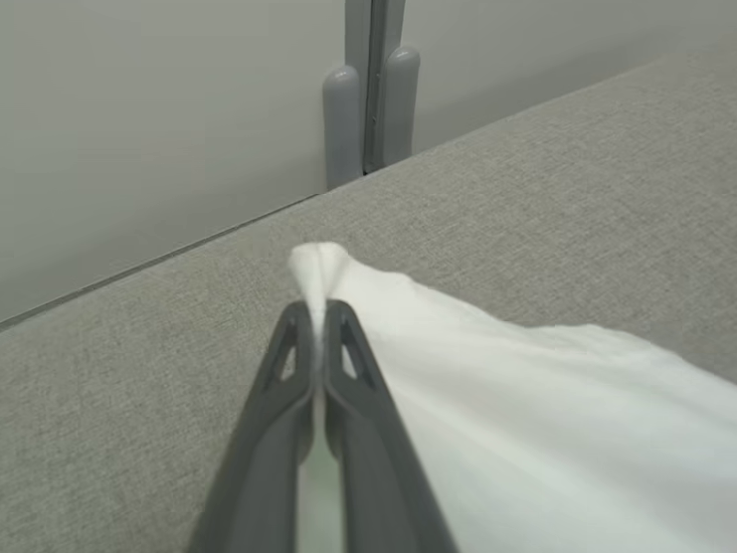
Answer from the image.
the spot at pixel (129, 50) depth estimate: 35.7 centimeters
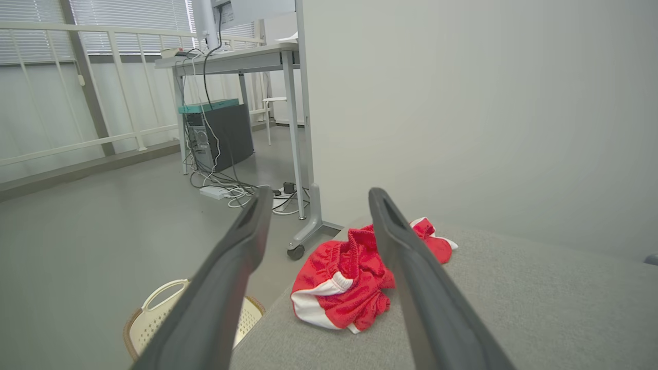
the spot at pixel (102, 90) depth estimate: 227.8 centimeters
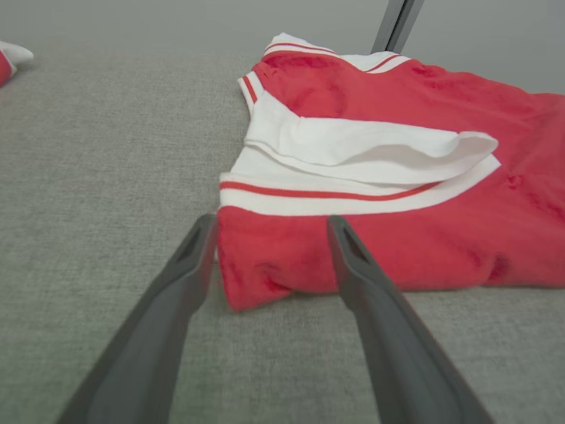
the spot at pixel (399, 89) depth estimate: 24.7 centimeters
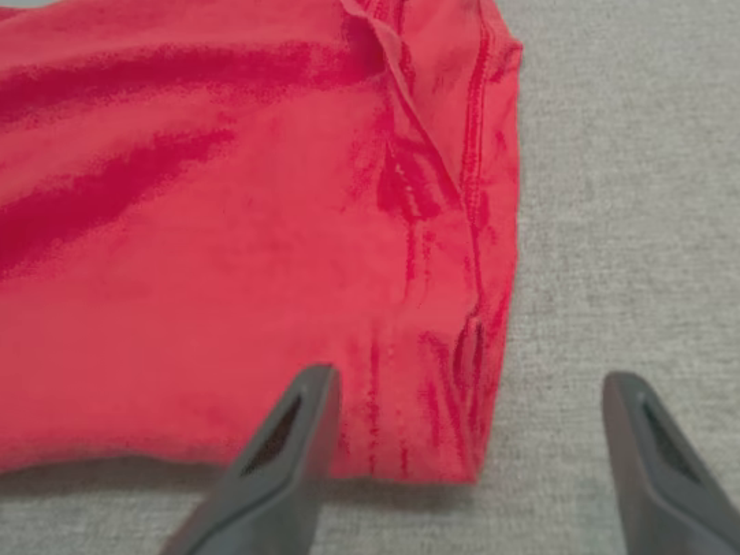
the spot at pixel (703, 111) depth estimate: 19.3 centimeters
